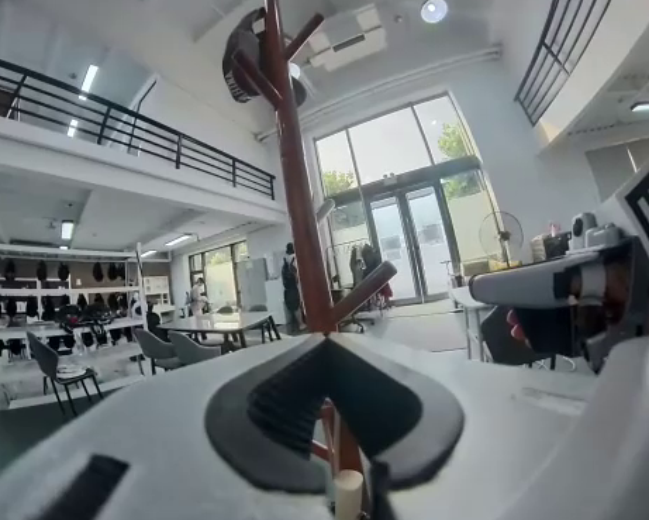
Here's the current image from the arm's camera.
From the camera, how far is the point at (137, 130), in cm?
228.0
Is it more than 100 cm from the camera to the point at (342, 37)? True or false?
True.
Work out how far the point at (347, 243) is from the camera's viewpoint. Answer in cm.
466.7
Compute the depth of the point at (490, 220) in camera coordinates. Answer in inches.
136.3
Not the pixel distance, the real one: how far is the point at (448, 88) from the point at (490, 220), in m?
3.052
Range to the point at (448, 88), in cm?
339.7
